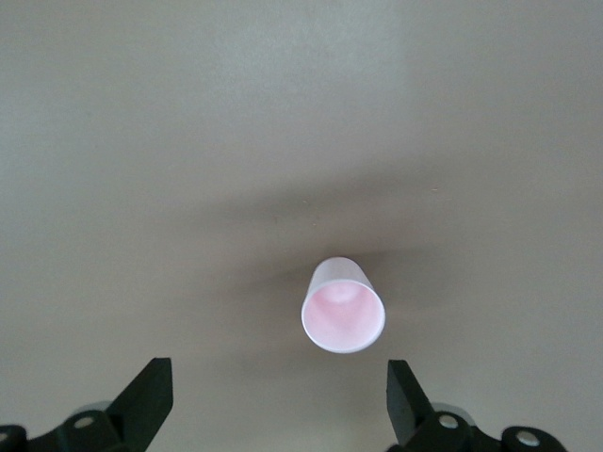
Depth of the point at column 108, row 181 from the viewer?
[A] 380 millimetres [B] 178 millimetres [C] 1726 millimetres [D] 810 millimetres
A
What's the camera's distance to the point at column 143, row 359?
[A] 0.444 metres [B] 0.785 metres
A
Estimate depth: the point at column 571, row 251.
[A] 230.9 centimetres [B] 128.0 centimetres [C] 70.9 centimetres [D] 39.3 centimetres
D
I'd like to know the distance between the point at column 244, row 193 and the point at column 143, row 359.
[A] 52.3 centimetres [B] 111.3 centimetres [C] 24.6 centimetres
C
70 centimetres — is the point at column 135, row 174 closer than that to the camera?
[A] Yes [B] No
A
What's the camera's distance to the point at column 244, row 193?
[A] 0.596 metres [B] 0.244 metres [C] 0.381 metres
C
